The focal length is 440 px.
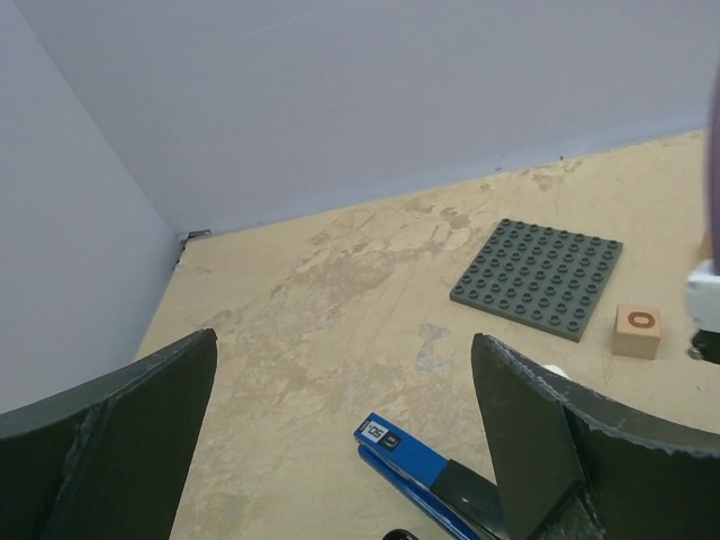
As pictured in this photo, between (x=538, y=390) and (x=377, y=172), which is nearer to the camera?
(x=538, y=390)

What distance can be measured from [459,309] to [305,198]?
32.6 centimetres

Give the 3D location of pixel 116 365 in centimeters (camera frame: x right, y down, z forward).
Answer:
(-31.2, 11.4, 54.1)

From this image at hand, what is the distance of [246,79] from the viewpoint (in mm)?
549

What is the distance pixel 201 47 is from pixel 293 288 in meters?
0.31

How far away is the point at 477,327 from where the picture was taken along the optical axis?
16.42 inches

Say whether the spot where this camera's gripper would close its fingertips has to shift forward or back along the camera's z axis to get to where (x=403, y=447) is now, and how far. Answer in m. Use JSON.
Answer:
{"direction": "forward", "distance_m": 0.161}

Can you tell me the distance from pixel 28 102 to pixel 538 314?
0.59m

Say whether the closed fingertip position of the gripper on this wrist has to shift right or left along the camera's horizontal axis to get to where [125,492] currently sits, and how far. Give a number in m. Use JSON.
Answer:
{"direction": "left", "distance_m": 0.043}

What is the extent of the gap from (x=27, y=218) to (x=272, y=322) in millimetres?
280

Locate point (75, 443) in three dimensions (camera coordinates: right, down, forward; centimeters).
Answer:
(-5.1, 3.0, 7.5)

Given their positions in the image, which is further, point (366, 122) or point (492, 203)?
point (366, 122)

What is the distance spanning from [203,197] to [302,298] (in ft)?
0.90

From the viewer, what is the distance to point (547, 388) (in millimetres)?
96

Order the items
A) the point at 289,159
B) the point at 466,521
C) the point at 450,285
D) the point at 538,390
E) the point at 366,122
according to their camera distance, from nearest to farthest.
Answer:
the point at 538,390
the point at 466,521
the point at 450,285
the point at 366,122
the point at 289,159

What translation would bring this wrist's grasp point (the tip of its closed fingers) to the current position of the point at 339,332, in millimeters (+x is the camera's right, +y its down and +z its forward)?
(-21, 37, 312)

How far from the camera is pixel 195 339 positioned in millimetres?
132

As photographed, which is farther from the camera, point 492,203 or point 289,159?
point 289,159

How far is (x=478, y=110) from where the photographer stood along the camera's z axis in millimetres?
569

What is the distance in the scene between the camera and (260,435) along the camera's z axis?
396mm

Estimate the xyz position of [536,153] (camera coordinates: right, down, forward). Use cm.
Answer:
(23.1, -16.4, 59.8)

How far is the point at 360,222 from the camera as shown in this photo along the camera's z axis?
1.933 feet

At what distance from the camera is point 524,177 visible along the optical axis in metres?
0.56

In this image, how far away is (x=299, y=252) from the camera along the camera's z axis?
57.7cm

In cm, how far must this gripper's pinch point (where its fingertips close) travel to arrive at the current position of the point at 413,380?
26.2

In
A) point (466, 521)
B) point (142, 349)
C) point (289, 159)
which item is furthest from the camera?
point (289, 159)
